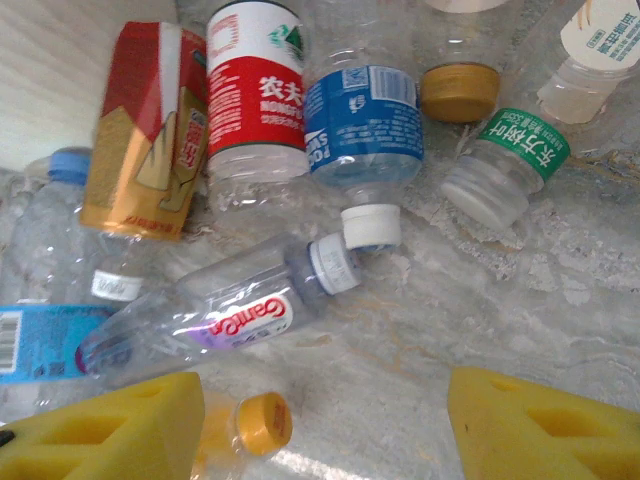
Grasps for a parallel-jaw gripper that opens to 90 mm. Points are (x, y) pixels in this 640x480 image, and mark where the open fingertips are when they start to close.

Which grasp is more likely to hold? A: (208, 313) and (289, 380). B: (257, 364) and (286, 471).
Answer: B

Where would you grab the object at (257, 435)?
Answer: [[236, 376], [323, 457]]

